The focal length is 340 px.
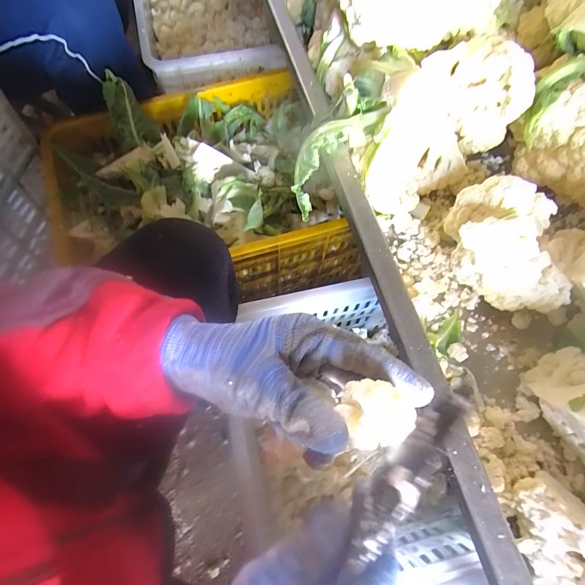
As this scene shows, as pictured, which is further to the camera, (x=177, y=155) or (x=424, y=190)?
(x=177, y=155)

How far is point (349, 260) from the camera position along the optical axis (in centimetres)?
67.0

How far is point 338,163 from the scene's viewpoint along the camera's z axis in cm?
33.4

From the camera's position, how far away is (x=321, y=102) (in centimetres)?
39.1

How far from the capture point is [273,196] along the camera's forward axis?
1.927 ft

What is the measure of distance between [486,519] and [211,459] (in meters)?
0.513

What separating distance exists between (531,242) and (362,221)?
0.449 ft

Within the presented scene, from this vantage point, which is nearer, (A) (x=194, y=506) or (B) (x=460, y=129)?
(B) (x=460, y=129)

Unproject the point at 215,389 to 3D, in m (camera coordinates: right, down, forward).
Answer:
(-0.046, 0.058, 0.205)

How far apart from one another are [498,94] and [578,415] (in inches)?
10.96

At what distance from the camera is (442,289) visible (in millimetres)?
334

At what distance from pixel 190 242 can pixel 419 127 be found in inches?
10.06

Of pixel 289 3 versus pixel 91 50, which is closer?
pixel 289 3

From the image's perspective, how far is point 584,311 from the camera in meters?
0.314

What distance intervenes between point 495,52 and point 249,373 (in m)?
0.346

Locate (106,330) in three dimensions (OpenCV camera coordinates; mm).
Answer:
(-115, 23, 213)

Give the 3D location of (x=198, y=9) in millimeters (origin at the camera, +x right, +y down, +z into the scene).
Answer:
(-213, -644, 785)

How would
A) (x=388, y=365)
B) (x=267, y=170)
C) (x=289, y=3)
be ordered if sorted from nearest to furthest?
1. (x=388, y=365)
2. (x=289, y=3)
3. (x=267, y=170)

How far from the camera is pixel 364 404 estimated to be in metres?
0.173

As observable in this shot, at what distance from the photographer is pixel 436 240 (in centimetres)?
34.8

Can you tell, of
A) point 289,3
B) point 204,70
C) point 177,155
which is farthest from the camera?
point 204,70

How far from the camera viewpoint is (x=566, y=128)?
306mm

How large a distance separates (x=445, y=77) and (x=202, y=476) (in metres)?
0.683
